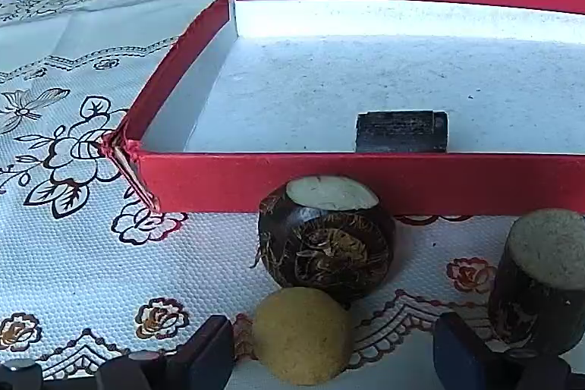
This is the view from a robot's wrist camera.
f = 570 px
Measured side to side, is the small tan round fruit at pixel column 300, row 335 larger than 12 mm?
yes

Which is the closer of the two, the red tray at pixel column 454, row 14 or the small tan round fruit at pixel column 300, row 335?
small tan round fruit

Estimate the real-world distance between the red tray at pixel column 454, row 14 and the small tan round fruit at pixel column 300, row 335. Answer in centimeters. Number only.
27

